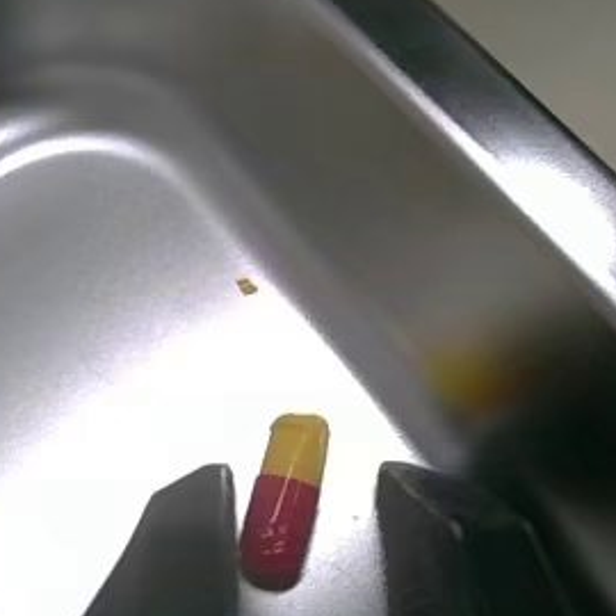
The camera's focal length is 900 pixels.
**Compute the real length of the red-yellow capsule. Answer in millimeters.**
Roughly 20 mm

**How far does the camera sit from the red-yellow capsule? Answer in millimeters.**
Roughly 97 mm

